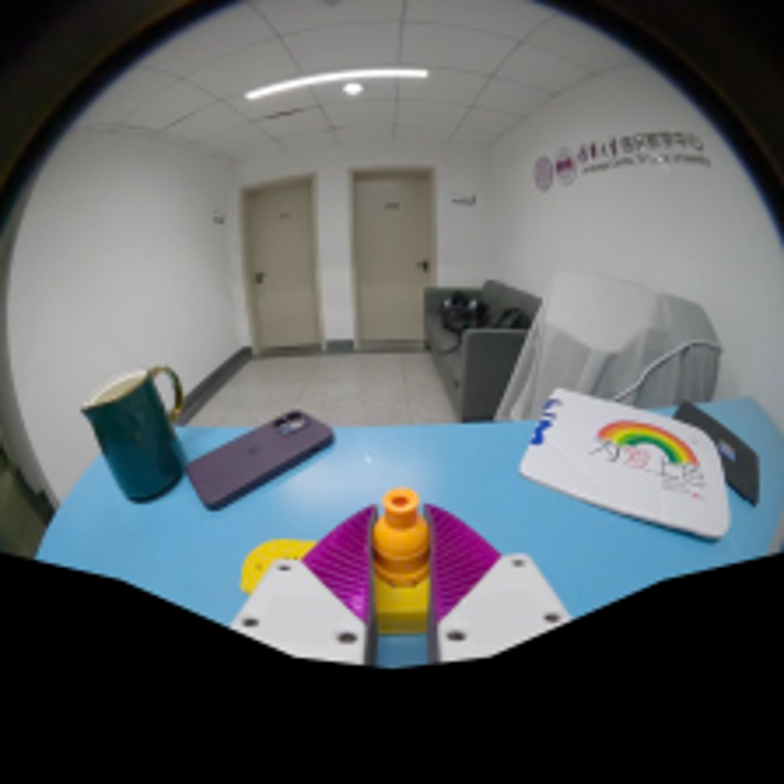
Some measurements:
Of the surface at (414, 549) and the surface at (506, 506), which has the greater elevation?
surface at (414, 549)
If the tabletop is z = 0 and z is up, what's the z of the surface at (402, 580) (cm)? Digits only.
4.3
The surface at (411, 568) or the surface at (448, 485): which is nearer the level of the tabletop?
surface at (448, 485)
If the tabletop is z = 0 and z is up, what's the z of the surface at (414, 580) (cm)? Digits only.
4.1
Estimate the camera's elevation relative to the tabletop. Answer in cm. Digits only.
19.7
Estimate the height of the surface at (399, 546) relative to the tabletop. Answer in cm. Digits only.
7.1
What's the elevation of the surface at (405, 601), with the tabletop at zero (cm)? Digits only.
3.4
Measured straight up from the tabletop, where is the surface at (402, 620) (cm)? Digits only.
2.4
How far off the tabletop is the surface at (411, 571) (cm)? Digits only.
4.9
